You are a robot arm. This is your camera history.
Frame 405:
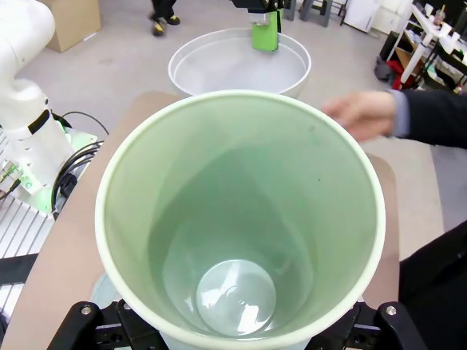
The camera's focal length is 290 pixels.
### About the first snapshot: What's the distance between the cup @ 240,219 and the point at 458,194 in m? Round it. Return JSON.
{"estimate_m": 2.4}

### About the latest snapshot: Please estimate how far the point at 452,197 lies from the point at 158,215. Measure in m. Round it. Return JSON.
{"estimate_m": 2.3}

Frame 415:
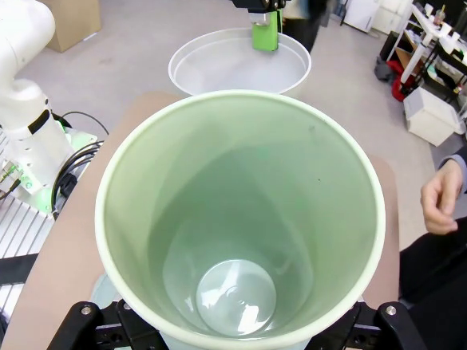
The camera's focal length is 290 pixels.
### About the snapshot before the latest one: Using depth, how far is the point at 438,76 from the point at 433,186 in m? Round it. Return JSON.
{"estimate_m": 1.0}

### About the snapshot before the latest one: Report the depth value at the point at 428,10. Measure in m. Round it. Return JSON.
{"estimate_m": 2.0}

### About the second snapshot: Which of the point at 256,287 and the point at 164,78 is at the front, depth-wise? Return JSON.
{"estimate": "point at 256,287"}

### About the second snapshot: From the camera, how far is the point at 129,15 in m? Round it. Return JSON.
{"estimate_m": 2.5}

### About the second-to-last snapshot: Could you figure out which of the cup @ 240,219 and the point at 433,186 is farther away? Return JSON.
{"estimate": "point at 433,186"}

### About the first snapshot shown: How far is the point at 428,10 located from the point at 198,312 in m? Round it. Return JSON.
{"estimate_m": 3.1}

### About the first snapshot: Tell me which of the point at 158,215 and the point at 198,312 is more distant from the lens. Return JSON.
{"estimate": "point at 198,312"}

